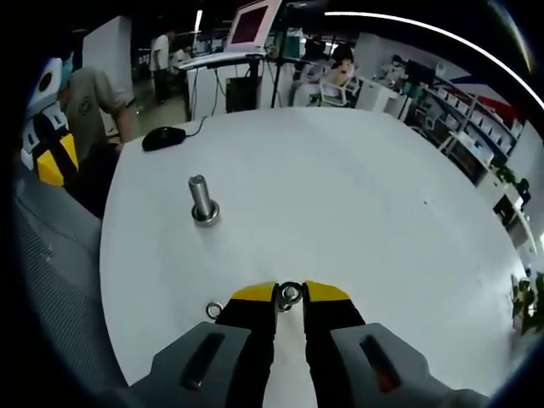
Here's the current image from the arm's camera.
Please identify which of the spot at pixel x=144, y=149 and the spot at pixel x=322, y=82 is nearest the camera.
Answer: The spot at pixel x=144, y=149
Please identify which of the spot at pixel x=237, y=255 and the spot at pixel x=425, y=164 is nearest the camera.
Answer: The spot at pixel x=237, y=255
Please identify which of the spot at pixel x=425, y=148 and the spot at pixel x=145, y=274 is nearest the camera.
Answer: The spot at pixel x=145, y=274
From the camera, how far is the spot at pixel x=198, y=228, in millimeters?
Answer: Approx. 210 mm
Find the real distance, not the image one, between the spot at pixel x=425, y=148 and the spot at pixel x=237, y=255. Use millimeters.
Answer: Approx. 816 mm
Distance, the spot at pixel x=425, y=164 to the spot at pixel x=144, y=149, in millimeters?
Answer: Approx. 800 mm
